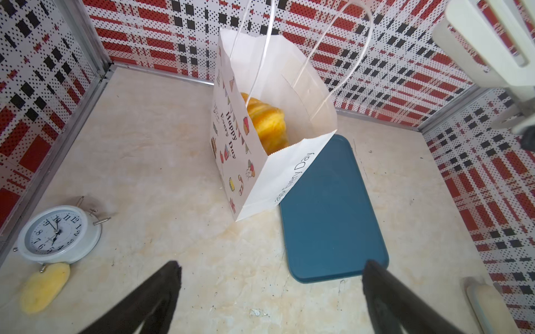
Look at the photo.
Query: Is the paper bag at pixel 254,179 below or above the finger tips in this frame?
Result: Above
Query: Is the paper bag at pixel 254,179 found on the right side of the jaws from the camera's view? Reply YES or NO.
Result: NO
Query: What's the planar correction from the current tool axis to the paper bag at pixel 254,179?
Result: Left: 20 millimetres; down: 41 millimetres
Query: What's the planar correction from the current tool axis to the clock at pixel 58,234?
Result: Left: 343 millimetres; down: 142 millimetres
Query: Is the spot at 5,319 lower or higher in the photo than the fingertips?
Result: Lower
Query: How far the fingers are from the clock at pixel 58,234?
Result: About 407 millimetres
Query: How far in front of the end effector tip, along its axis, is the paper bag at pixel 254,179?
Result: About 156 millimetres
